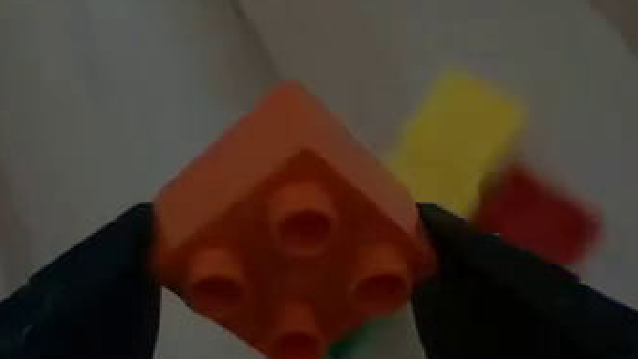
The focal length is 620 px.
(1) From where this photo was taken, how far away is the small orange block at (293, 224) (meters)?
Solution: 0.085 m
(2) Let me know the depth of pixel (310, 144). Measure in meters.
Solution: 0.084 m
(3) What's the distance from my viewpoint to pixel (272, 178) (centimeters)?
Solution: 8.3 cm
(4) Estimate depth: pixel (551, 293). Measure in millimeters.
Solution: 78 mm
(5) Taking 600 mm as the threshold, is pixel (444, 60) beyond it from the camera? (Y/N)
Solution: N
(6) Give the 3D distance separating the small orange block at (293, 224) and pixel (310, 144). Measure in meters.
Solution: 0.011 m
